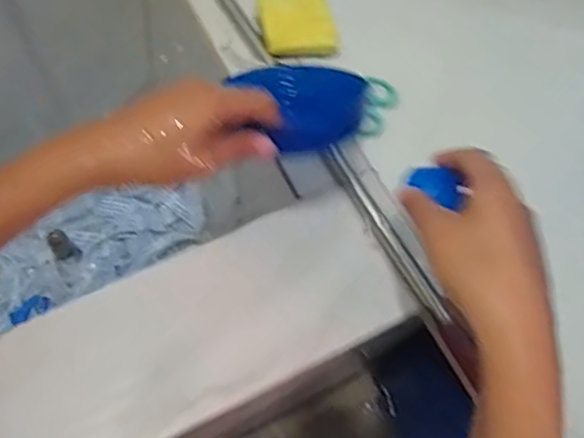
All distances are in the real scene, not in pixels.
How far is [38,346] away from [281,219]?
0.751 feet

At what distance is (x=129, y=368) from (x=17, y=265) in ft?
1.564

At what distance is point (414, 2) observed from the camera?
69.5cm

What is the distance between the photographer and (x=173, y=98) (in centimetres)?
35.0

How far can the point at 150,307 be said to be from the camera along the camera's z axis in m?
0.491

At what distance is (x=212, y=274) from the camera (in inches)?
19.75

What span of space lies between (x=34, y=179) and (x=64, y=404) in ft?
0.709

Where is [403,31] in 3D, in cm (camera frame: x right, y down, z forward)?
(12.9, -22.3, 68.9)

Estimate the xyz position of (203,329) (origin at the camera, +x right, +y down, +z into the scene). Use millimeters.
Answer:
(-75, 88, 486)

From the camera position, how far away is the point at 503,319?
31.2cm

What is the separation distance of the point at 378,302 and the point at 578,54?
38.6 centimetres

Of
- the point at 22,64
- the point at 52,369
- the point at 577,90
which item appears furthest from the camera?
the point at 22,64

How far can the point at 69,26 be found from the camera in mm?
727

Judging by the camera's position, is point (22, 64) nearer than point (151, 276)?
No

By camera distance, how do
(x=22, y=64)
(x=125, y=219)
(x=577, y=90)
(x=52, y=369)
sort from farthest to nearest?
1. (x=125, y=219)
2. (x=22, y=64)
3. (x=577, y=90)
4. (x=52, y=369)

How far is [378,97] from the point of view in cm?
57.5

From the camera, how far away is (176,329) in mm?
487

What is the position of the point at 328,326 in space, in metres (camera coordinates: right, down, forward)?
(0.026, 0.084, 0.496)

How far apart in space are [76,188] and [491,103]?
49.9cm

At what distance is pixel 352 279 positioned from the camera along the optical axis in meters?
0.512

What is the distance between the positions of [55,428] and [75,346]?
0.199ft
